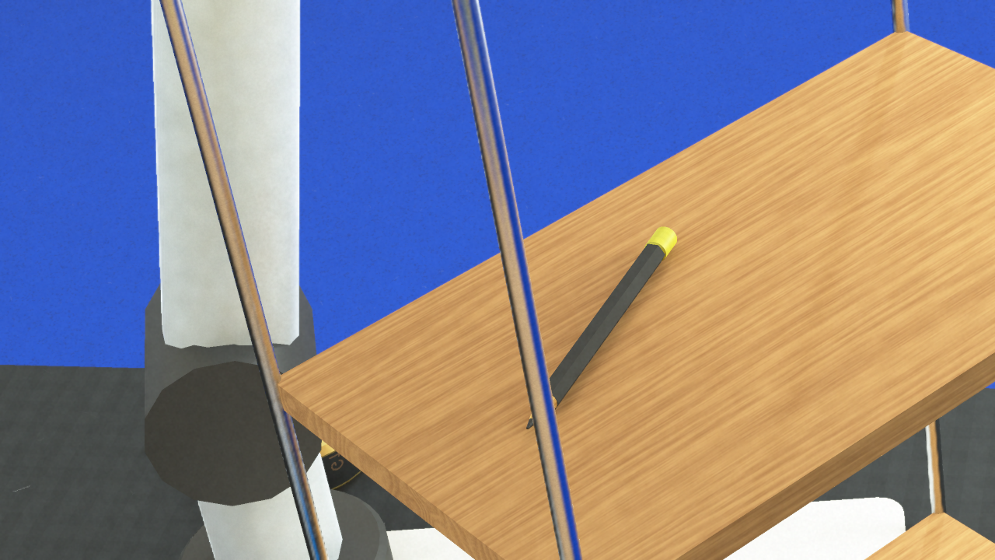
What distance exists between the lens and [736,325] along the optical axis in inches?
40.87

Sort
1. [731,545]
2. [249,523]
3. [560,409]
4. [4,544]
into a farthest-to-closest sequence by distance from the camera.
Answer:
1. [4,544]
2. [249,523]
3. [560,409]
4. [731,545]

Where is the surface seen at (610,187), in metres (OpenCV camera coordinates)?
(0.144, -0.119, 3.159)

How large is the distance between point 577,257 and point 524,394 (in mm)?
99

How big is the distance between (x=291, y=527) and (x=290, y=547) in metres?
0.013

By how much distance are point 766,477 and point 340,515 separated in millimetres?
526

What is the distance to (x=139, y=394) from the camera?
1.634 metres

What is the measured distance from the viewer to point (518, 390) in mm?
1025

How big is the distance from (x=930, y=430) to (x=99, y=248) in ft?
6.668

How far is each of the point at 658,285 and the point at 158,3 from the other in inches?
11.92

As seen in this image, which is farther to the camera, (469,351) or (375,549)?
(375,549)

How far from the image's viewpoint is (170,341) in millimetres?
1311

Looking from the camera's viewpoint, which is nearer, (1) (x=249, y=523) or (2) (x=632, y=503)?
(2) (x=632, y=503)

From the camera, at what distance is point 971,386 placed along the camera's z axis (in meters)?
0.995

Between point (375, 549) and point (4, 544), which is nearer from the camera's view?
point (375, 549)

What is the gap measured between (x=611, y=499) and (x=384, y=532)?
48.2cm

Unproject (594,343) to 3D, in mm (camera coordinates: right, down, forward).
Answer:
(40, 26, 1031)

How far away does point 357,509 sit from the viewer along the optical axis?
4.727 ft

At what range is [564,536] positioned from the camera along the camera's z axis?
87.7cm

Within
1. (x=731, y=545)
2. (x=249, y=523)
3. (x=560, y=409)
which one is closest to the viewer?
(x=731, y=545)

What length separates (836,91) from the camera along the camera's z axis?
1.178 m

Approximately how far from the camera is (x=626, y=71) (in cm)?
339.2

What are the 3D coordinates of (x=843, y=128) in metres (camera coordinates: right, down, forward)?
(0.161, -0.070, 1.150)
